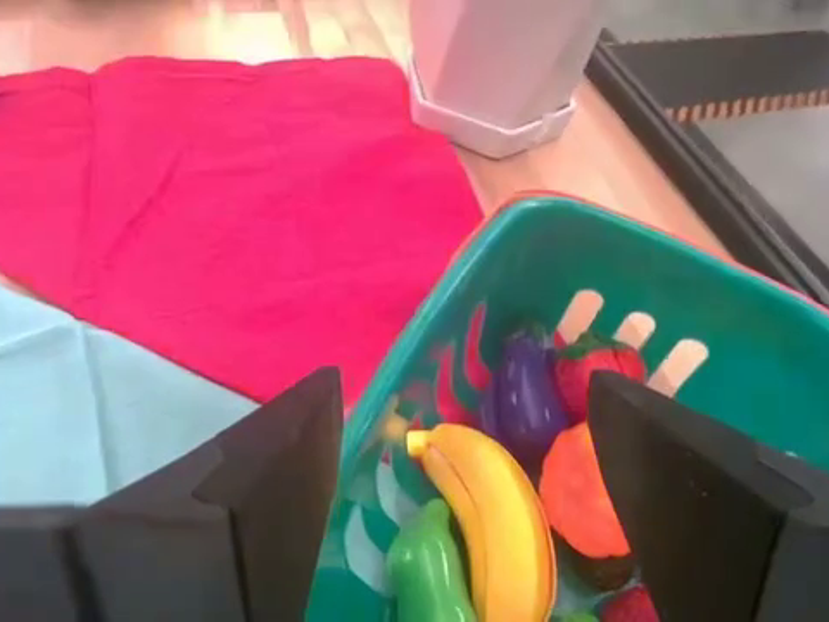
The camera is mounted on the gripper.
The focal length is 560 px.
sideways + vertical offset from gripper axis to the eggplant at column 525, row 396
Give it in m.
Move the gripper 0.039 m to the right and 0.072 m down.
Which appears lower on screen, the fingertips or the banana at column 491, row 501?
In the photo, the banana at column 491, row 501 appears lower than the fingertips.
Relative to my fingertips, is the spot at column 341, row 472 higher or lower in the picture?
The spot at column 341, row 472 is lower in the picture.
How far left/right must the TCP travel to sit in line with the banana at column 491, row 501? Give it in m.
0.019 m to the right, approximately.
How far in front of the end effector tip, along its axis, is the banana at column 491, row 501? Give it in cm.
8.4 cm more.
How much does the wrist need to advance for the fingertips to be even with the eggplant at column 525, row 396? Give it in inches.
About 5.1 in.
